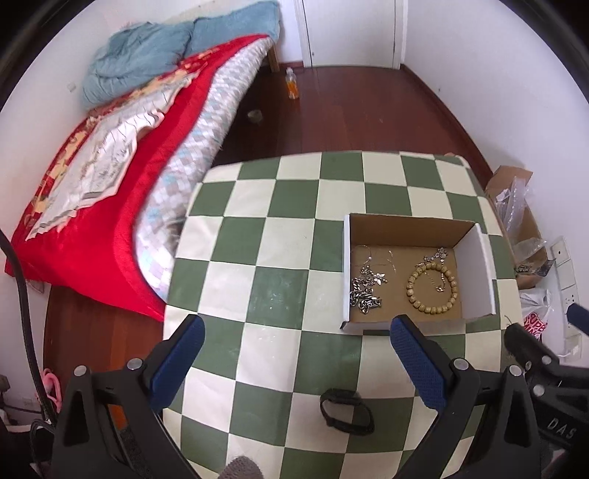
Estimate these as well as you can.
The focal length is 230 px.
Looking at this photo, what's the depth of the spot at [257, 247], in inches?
12.8
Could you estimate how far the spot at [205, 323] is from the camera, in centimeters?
28.4
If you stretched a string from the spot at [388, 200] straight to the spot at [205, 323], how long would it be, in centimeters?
32.8
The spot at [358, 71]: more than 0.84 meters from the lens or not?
yes
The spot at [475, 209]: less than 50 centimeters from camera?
yes
